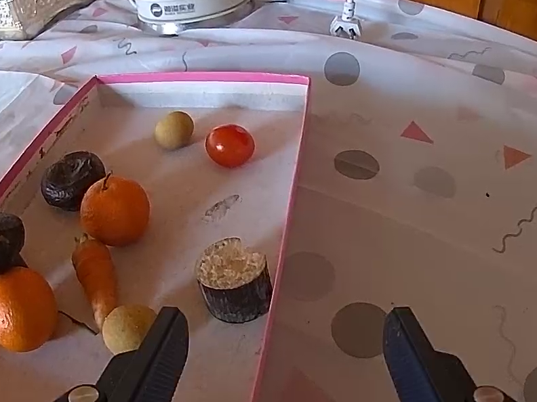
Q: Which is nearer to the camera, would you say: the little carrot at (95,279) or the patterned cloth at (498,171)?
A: The little carrot.
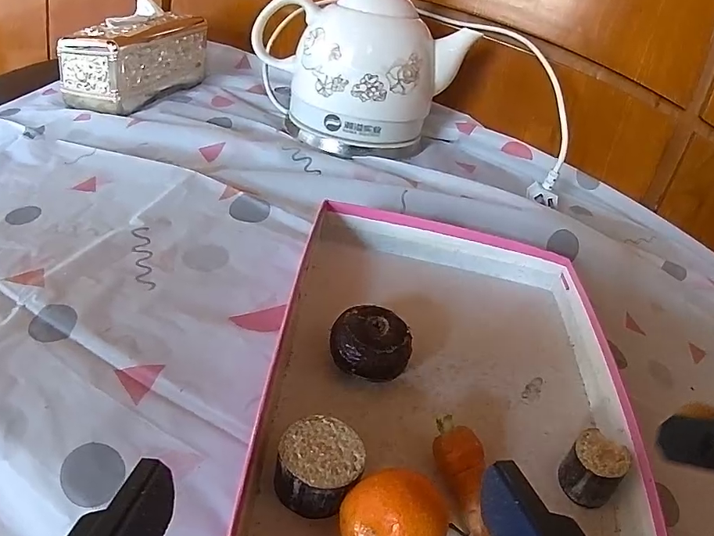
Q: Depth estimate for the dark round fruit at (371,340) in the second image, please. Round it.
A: Approximately 0.24 m.
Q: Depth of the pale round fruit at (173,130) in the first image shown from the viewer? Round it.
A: Approximately 0.28 m.
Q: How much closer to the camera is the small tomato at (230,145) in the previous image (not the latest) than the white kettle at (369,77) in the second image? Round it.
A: 0.15 m.
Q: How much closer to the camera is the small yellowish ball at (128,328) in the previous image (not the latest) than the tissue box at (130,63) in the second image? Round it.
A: 0.28 m.
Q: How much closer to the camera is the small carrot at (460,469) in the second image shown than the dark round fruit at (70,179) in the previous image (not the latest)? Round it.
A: 0.04 m.
